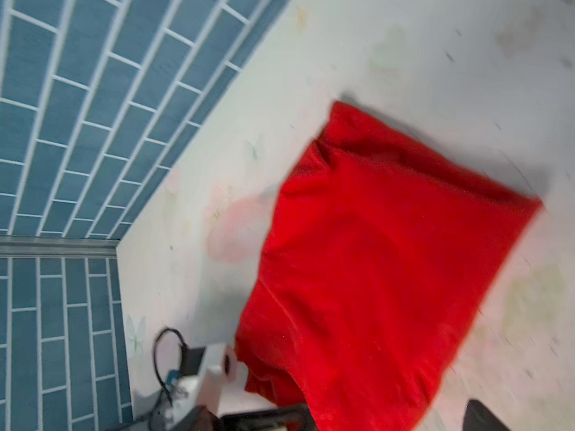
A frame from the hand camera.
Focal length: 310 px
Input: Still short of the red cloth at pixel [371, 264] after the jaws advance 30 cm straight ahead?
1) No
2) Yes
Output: 1
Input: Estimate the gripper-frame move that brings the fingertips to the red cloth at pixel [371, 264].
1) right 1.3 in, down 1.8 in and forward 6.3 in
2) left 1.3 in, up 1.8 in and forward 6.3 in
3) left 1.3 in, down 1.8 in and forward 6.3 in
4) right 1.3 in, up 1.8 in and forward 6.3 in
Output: 1
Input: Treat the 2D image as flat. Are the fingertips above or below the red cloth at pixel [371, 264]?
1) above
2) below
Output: 2
